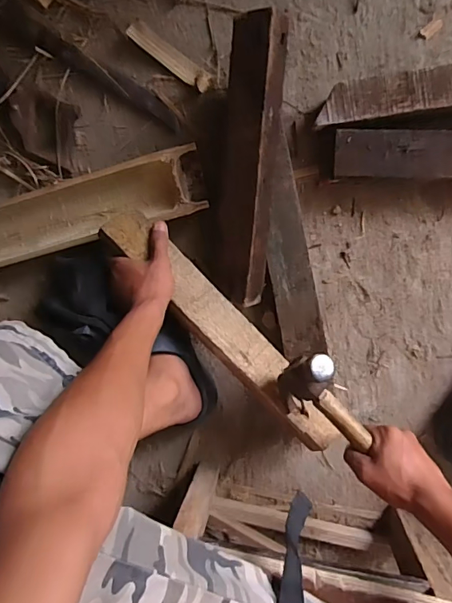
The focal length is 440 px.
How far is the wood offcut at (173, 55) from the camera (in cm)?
65.5
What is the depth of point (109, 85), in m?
0.665
